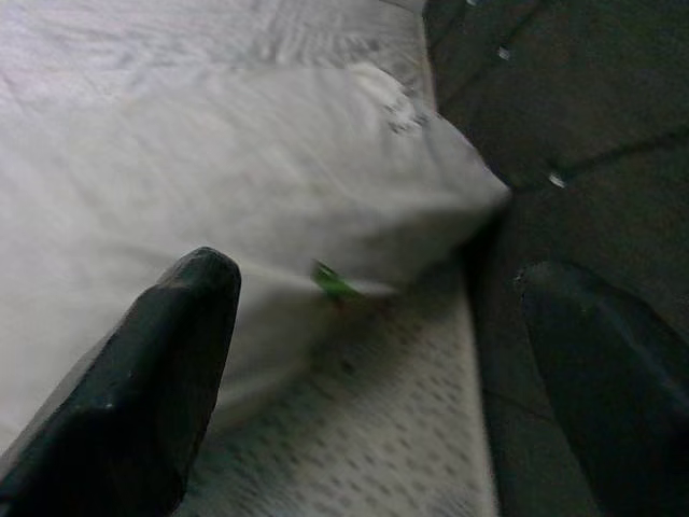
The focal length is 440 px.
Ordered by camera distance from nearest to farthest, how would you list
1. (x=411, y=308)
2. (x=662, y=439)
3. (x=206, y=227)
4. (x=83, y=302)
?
(x=662, y=439), (x=83, y=302), (x=206, y=227), (x=411, y=308)

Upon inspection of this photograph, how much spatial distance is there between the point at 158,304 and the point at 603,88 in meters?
0.451

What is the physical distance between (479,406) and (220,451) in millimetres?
260

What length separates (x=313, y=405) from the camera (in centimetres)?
41.5

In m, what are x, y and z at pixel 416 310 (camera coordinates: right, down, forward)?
(0.082, 0.066, 0.519)

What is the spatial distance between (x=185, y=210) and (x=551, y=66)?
1.411 feet

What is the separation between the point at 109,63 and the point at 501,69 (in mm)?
597

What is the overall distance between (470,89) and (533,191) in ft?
1.017

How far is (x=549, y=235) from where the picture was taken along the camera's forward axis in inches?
16.92

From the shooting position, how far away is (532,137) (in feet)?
1.650

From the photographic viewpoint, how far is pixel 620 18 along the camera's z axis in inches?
15.76

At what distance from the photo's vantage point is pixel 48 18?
72.7 centimetres

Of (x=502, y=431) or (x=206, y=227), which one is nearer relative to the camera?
(x=206, y=227)

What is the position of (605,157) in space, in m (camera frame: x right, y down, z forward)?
(0.222, -0.084, 0.377)

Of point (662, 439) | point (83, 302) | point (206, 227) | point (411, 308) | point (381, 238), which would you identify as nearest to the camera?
point (662, 439)

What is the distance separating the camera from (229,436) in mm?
378

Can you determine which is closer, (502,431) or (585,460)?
(585,460)

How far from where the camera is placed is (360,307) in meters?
0.401

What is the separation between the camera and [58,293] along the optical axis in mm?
263

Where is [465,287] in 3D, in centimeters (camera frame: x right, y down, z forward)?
(15.2, 4.1, 56.1)

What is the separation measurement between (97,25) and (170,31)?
0.118 meters

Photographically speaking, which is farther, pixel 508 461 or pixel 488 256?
pixel 488 256

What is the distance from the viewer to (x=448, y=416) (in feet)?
1.443
